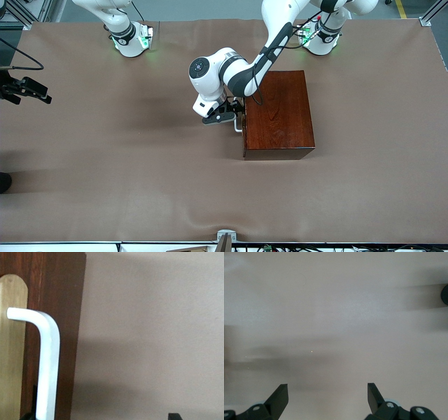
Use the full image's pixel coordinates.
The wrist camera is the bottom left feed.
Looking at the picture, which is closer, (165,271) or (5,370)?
(5,370)

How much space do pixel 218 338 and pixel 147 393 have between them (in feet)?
0.355

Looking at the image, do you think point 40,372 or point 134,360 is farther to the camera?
point 134,360

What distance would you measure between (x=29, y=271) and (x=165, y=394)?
0.667 feet

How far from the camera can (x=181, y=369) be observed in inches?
10.38

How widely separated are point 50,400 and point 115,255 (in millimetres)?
203

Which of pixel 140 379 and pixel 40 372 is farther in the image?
pixel 140 379

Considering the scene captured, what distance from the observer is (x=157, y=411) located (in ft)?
0.892

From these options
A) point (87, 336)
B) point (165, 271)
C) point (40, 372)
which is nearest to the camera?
point (40, 372)

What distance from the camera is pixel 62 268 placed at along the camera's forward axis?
225 mm

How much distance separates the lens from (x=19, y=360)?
165 millimetres

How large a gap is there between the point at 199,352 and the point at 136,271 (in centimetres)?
12.5

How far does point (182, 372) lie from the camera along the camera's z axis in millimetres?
263

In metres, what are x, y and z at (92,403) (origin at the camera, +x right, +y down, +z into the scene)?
(-0.026, 0.091, 0.292)

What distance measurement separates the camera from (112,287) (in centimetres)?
28.1

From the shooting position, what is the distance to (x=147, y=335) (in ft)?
0.894

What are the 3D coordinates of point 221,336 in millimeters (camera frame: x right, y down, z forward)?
(128, 1, 252)

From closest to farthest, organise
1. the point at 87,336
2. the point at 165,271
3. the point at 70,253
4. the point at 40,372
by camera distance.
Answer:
the point at 40,372 < the point at 70,253 < the point at 165,271 < the point at 87,336

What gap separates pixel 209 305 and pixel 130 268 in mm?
104

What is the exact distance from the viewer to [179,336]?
263 millimetres

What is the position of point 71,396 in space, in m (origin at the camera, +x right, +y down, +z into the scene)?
(-0.054, 0.081, 0.292)

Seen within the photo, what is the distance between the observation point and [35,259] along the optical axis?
18.1 centimetres
